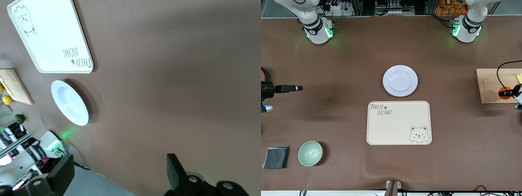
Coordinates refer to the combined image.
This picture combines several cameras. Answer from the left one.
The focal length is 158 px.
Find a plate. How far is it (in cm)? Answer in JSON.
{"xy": [70, 103], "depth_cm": 70.1}
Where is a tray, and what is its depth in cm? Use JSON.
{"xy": [49, 35], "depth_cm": 54.9}
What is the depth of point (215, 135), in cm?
38.0
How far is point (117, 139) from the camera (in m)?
0.649
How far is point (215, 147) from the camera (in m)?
0.398
